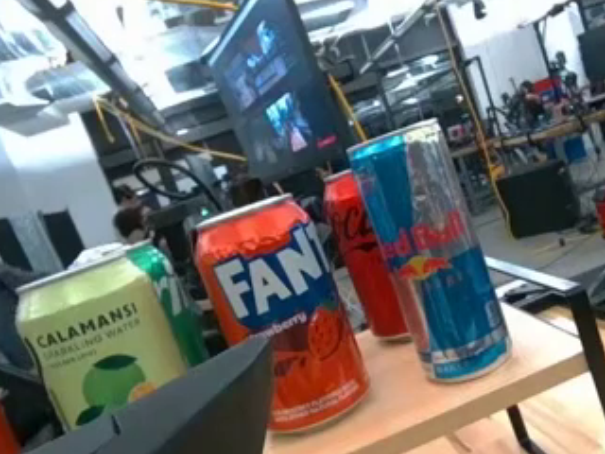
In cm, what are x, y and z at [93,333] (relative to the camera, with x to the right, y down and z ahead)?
(-9.5, 5.0, 30.5)

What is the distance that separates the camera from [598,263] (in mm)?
3373

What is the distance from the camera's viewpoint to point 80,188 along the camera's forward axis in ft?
17.332

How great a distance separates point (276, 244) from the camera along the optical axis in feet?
1.018

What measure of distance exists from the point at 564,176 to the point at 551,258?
790mm

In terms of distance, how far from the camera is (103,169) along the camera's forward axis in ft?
17.428

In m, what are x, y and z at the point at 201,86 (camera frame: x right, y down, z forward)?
(-0.778, -1.128, 5.187)

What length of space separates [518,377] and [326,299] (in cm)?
10.7

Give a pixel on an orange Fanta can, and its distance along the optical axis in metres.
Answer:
(278, 318), 0.311 metres

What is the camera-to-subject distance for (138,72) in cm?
515.6

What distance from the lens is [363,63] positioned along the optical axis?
16.897 ft

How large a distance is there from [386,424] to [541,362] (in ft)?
0.278

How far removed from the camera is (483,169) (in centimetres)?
521.3

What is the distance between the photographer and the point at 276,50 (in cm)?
123.0

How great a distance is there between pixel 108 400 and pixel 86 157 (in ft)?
17.312

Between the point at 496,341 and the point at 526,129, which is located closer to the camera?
the point at 496,341

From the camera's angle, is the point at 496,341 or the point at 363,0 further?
the point at 363,0

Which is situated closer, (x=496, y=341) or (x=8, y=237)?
(x=496, y=341)
